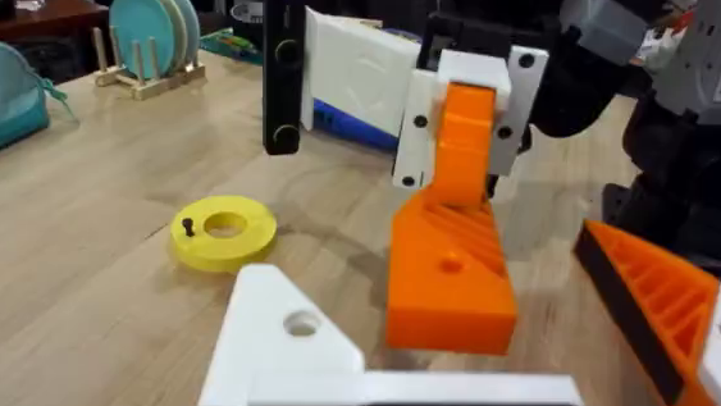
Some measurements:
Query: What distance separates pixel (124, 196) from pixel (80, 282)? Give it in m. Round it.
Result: 0.11 meters
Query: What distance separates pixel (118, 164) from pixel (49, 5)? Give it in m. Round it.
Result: 1.08 meters
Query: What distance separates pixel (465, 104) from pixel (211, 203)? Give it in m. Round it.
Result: 0.30 meters
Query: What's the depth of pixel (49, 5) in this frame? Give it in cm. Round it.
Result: 126 centimeters
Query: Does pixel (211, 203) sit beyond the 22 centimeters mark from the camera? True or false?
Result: true
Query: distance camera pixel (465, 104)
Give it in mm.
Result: 189 millimeters
